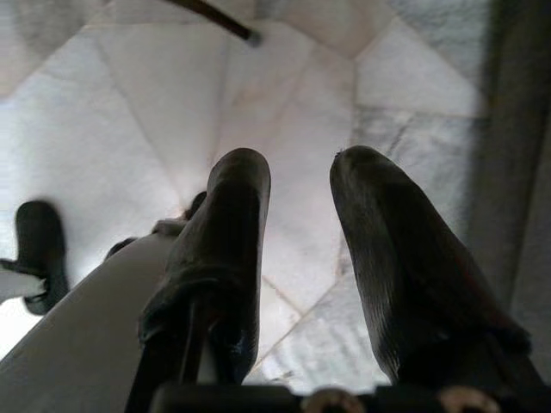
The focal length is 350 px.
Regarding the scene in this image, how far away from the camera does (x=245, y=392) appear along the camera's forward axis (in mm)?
56

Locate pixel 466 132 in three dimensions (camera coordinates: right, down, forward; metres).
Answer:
(0.371, -0.130, 0.673)

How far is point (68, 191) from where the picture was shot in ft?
1.975

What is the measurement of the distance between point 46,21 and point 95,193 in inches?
11.53

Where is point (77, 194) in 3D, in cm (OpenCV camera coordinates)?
(-34.1, -0.9, 60.4)

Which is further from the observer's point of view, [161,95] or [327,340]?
[327,340]

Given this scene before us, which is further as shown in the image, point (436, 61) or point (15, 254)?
point (436, 61)

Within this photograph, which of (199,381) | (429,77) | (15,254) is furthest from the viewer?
(429,77)

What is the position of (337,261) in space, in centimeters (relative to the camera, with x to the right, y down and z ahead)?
(12.2, 11.8, 66.9)

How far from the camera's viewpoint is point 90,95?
23.41 inches

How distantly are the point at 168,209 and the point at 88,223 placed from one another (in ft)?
0.456

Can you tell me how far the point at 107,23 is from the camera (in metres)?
0.593

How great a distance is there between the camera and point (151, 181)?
0.615m

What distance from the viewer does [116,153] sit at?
0.606 m

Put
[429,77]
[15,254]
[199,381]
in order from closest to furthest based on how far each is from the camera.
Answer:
[199,381]
[15,254]
[429,77]

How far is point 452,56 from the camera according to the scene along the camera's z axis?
0.665 meters

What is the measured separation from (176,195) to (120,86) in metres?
0.208

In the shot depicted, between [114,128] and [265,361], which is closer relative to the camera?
[114,128]

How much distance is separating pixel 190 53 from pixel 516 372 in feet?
2.110

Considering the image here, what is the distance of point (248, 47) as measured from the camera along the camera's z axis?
61.8 centimetres

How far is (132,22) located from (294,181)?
389 mm

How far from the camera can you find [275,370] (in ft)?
2.278

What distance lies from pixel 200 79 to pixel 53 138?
0.268m
